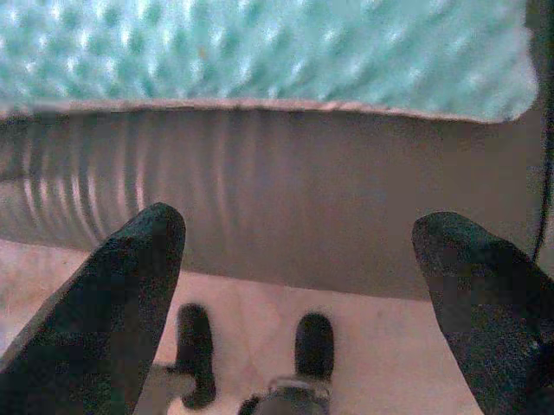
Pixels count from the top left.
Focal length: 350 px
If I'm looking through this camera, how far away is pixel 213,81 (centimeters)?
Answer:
Looks like 17.6 centimeters.
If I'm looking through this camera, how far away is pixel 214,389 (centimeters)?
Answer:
Looks like 65.7 centimeters.
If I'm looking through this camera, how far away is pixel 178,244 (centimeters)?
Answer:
Looks like 9.1 centimeters.
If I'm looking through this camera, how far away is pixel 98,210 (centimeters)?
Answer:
Looks like 26.5 centimeters.
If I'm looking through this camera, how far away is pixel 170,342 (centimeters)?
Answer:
Looks like 70.5 centimeters.
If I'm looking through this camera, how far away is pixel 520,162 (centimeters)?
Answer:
Looks like 18.2 centimeters.
